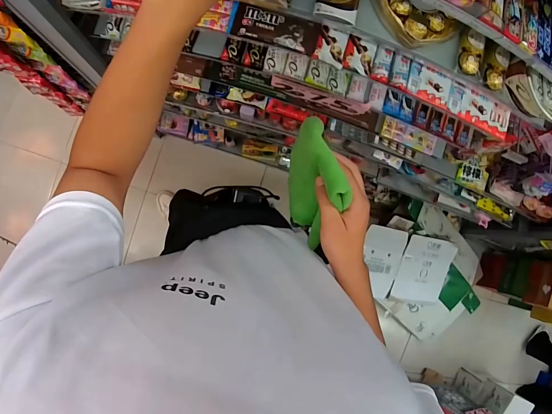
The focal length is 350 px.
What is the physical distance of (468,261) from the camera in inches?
59.26

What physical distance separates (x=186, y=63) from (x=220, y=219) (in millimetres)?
415

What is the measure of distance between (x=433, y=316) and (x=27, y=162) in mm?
2193

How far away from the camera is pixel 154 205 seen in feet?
4.921

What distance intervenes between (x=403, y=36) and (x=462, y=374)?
1.862 m

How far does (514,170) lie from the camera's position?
0.865 metres

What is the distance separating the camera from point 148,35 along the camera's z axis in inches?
10.34

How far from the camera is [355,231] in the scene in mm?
412

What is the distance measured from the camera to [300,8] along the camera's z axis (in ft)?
1.370

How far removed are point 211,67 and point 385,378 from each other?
28.57 inches

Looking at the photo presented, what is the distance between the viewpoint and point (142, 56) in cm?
27.0

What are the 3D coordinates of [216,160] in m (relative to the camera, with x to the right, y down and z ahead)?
(-0.268, -0.210, 1.532)

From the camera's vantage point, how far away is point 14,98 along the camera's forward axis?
4.683 feet

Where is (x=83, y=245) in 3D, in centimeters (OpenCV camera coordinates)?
(-16.2, 3.4, 25.9)

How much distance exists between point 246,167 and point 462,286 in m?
1.195

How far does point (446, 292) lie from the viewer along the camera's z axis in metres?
1.470

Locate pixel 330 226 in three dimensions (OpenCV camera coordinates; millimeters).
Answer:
(65, 23, 409)
